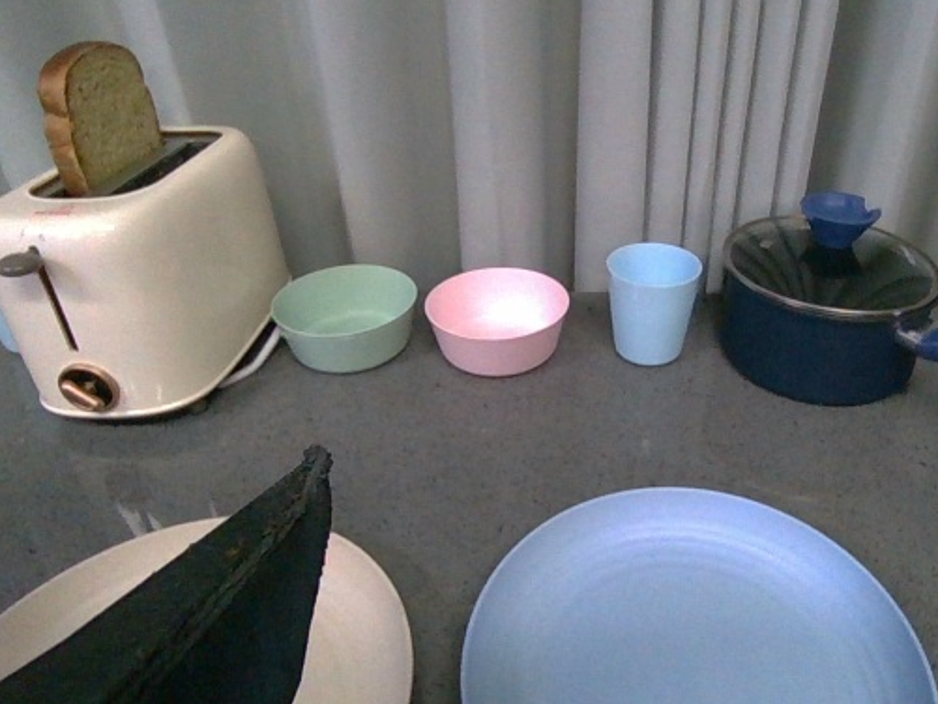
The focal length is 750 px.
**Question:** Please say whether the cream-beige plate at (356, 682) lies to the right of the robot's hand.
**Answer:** no

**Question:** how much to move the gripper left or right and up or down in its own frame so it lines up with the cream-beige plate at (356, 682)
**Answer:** left 11.2cm / down 26.1cm

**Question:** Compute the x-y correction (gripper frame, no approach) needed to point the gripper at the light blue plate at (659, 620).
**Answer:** right 3.9cm / down 27.2cm

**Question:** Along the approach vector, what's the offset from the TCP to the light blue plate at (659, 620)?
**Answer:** approx. 18.8cm

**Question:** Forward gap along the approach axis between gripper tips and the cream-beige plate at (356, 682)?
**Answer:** approx. 14.4cm

